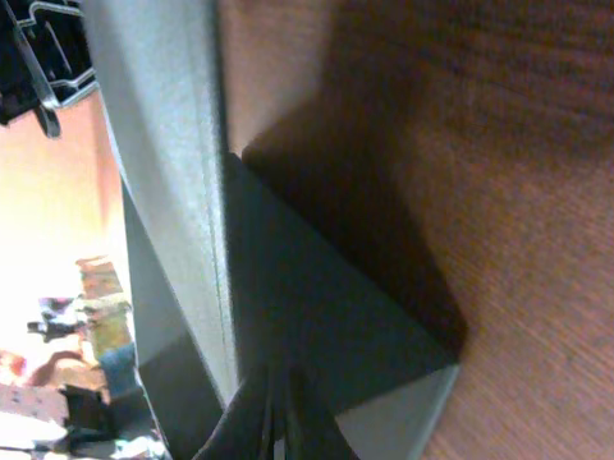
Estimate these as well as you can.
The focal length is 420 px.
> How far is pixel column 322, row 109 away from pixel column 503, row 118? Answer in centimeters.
About 9.3 cm.
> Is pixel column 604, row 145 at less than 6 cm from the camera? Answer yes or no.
No.
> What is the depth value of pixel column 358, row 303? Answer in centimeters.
About 17.5 cm.
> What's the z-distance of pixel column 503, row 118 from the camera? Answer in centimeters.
About 13.3 cm.
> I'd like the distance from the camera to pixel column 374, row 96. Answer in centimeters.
About 17.6 cm.
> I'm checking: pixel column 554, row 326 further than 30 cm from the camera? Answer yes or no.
No.
